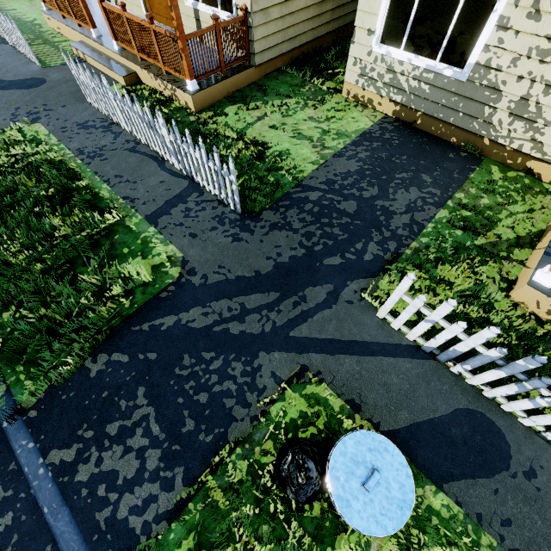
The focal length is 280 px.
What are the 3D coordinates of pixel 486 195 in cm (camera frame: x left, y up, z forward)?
(-382, 145, 498)

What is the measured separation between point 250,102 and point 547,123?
5812 mm

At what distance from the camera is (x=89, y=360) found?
3.63 meters

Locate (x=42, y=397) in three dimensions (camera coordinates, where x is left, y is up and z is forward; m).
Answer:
(2.91, -1.52, 3.44)

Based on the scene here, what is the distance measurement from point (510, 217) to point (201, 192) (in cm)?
547

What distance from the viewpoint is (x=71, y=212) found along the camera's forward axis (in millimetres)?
4988

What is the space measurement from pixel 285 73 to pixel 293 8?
1303 millimetres

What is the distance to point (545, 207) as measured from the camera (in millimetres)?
4793

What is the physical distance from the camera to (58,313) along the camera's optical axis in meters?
3.93

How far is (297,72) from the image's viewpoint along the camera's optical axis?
7477 mm

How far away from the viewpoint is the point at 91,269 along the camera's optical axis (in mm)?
4117

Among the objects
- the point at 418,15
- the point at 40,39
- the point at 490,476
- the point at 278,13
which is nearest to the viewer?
the point at 490,476

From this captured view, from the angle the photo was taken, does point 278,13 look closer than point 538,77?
No

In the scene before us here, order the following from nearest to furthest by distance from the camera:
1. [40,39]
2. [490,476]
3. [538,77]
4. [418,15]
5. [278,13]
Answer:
[490,476], [538,77], [418,15], [278,13], [40,39]

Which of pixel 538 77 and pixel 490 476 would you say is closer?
pixel 490 476

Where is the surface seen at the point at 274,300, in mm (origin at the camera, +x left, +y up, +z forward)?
(19, -357, 4004)

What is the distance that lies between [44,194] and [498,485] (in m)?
7.98

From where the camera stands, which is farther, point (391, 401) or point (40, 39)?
point (40, 39)

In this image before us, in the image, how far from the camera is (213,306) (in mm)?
3959

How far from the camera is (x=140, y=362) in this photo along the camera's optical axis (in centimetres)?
359

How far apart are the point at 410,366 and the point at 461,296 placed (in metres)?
1.35

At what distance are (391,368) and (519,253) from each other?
2920 millimetres

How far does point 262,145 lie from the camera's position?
579 cm
